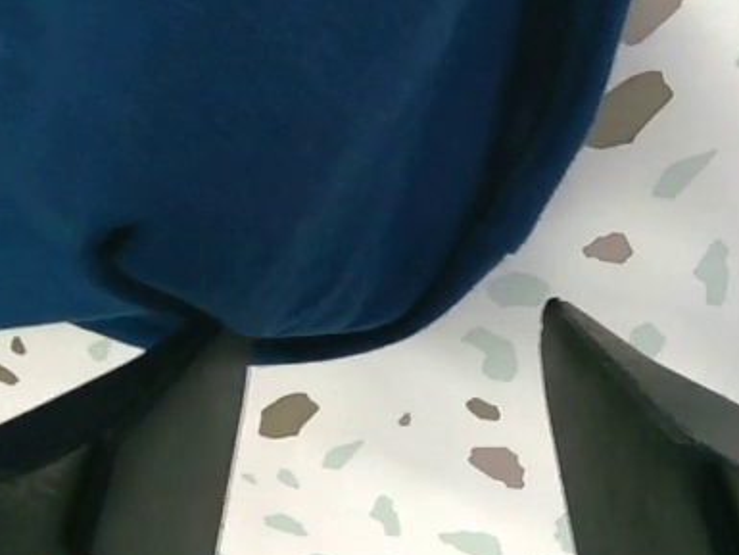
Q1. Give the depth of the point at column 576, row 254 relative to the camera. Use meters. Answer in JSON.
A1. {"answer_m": 0.174}

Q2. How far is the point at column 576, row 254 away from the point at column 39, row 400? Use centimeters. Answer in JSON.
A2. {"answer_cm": 14.9}

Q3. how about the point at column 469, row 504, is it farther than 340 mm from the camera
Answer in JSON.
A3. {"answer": false}

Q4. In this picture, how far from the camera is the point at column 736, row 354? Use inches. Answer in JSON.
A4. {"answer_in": 7.4}

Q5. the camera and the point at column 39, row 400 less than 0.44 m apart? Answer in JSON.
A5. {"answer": true}

